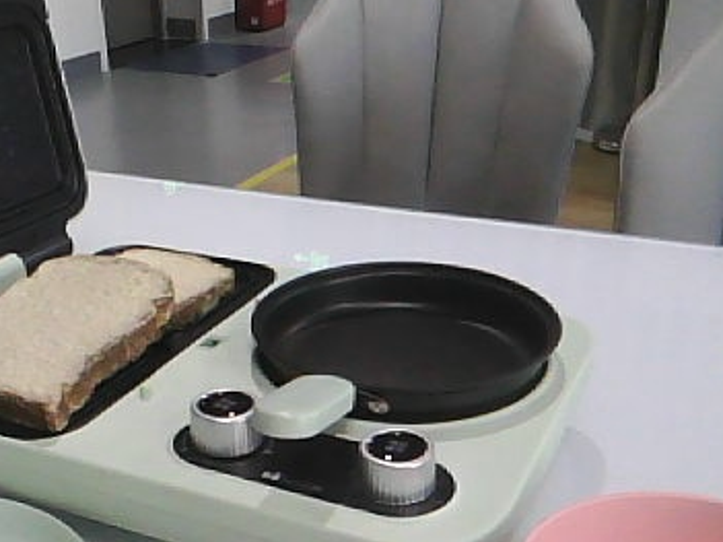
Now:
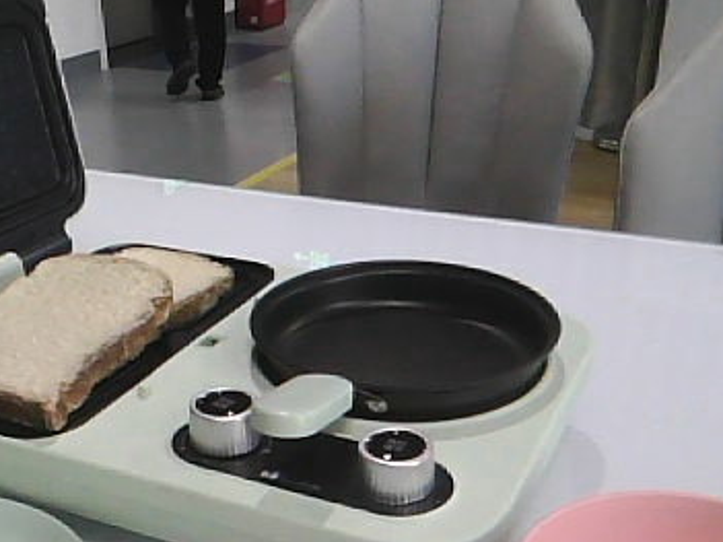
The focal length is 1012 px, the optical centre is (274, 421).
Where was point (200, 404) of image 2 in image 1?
[202, 405]
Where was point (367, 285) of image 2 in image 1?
[368, 286]
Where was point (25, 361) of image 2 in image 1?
[27, 362]
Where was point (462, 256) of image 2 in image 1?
[462, 257]
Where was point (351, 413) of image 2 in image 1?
[352, 414]
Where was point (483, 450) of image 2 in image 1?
[484, 451]
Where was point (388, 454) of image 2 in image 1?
[389, 455]
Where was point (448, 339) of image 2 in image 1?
[448, 340]
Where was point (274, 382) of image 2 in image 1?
[276, 383]
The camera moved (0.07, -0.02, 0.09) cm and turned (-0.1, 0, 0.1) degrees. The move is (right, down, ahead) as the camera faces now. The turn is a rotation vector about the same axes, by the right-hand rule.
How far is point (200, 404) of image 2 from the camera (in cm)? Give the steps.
In image 1: (202, 405)
Lens distortion: small
Corrected for the turn = (202, 405) rotated by (0.1, 0, -0.1) degrees = (202, 403)
Disparity in x = 202 - 200 = 2 px, too small to triangulate
Depth by eye ~ 46.2 cm
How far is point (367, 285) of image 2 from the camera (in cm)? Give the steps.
In image 1: (368, 286)
Lens distortion: small
Corrected for the turn = (368, 286) rotated by (0.1, 0, -0.1) degrees = (368, 284)
Disparity in x = 368 - 367 = 1 px, too small to triangulate
Depth by eye ~ 60.6 cm
